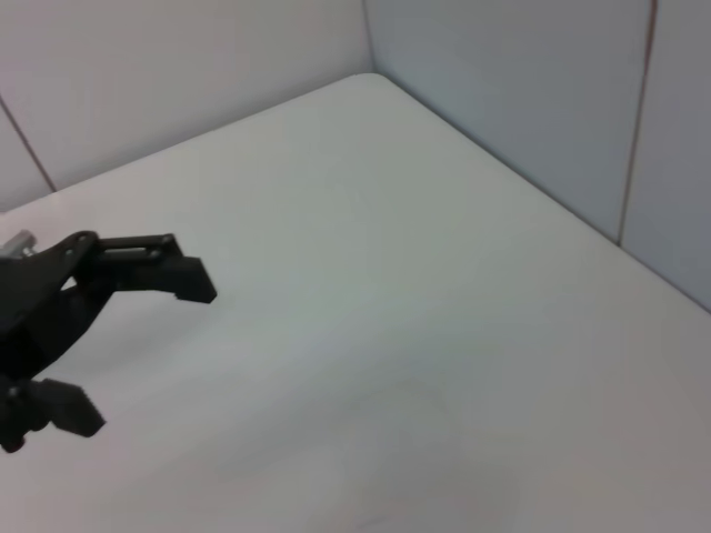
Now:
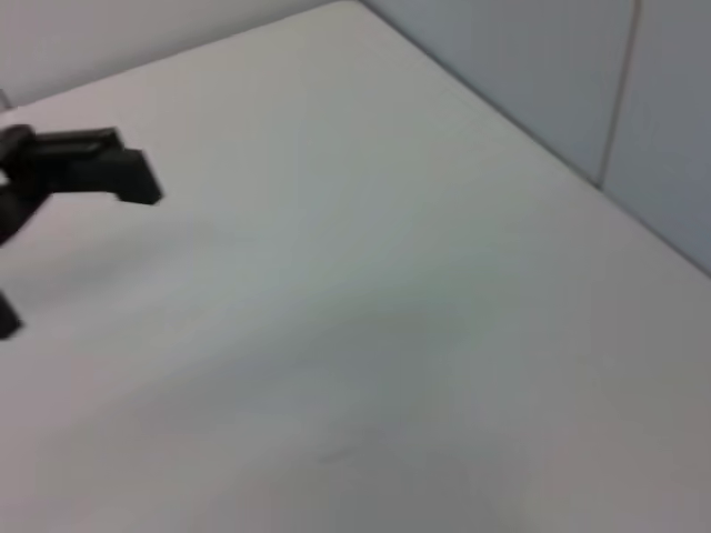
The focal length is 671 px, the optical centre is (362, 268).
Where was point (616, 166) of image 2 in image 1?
[633, 225]
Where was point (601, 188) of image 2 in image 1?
[620, 244]
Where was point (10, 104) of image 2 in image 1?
[54, 186]
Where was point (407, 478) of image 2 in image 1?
out of view
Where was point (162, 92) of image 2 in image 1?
[195, 171]
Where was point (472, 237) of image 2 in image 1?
[497, 299]
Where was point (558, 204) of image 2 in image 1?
[579, 264]
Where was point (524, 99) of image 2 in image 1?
[540, 163]
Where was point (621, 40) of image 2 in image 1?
[628, 109]
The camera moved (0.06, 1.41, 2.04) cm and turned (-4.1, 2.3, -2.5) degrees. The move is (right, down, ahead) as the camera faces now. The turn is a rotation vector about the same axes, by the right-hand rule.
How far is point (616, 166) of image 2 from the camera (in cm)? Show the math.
Same point in image 1: (633, 225)
Lens distortion: small
With the camera's turn undone = (633, 225) rotated by (4.1, -2.3, 2.5) degrees = (606, 189)
Disparity in y = 189 - 166 = 23 px
Pixels from centre = 189 - 268 = -79 px
Depth = (focal length * move down - pixels from centre * move ahead) / disparity = (671 * 1.41 - (-79) * 2.04) / 23 = (946.11 - (-161.16)) / 23 = 1107.27 / 23 = 48.1 cm
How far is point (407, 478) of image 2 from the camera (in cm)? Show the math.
Same point in image 1: out of view, so can't triangulate
Estimated depth ≈ 37.5 cm
